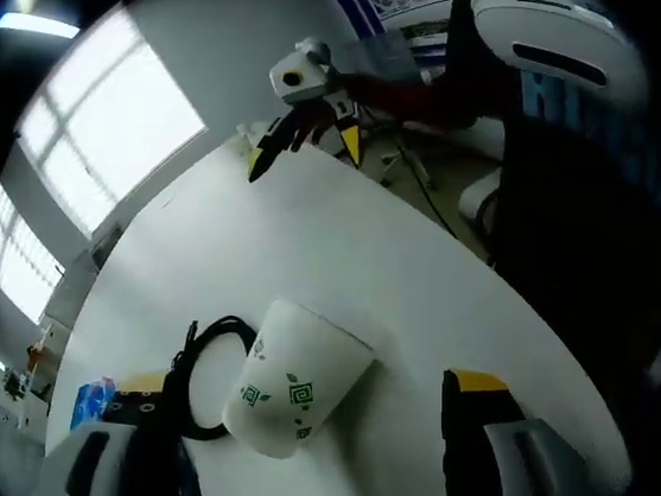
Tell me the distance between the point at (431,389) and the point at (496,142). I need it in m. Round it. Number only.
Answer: 1.6
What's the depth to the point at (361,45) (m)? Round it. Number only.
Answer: 1.4
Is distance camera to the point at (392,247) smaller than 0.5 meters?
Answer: Yep
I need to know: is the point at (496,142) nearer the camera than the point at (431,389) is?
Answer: Nope
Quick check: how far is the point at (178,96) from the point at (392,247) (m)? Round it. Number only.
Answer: 2.2
